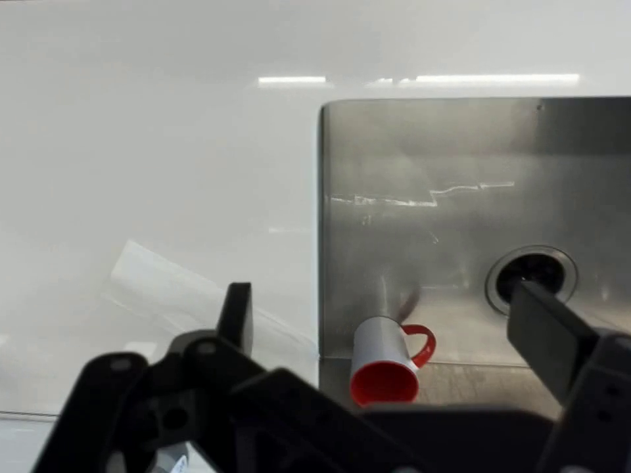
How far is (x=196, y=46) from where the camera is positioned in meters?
0.398

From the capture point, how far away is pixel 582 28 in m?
0.374

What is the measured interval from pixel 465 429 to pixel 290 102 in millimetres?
358

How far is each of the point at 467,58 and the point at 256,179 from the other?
0.204 meters

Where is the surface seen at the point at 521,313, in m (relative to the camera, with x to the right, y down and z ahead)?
(0.065, 0.024, 0.155)

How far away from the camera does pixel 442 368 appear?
2.425 feet

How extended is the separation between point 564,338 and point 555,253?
23.90 inches

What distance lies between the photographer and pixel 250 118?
1.383 ft

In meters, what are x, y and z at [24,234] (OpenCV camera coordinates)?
(-0.304, -0.002, 0.491)

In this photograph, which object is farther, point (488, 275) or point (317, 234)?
point (488, 275)

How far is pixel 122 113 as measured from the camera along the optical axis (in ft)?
1.403

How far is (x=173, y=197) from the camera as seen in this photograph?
18.08 inches

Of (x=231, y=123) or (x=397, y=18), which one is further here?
(x=231, y=123)

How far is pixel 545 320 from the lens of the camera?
139 mm

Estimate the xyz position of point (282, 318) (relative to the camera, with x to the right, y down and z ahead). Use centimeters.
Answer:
(-3.5, 8.7, 50.6)

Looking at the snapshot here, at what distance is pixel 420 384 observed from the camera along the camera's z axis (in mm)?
712

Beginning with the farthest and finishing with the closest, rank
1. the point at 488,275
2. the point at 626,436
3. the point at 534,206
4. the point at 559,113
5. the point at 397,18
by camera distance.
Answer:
the point at 488,275
the point at 534,206
the point at 559,113
the point at 397,18
the point at 626,436

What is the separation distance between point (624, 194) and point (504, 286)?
0.189 meters

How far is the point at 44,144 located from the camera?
44.6 centimetres

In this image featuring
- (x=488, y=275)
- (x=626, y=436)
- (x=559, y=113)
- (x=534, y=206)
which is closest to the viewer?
(x=626, y=436)

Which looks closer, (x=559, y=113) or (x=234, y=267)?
(x=234, y=267)

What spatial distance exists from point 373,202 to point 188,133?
30.4 cm

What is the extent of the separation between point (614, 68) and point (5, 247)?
1.934 feet
